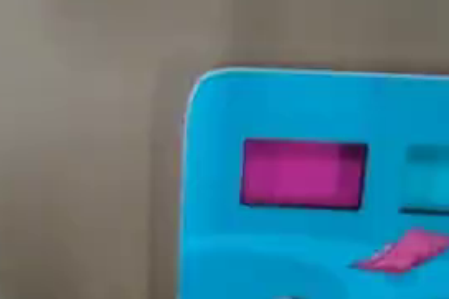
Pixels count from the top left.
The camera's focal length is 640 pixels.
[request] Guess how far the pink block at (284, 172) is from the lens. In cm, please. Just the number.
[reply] 12.6
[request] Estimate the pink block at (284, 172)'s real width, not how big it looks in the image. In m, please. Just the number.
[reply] 0.012
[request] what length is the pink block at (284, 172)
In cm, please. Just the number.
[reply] 2.3
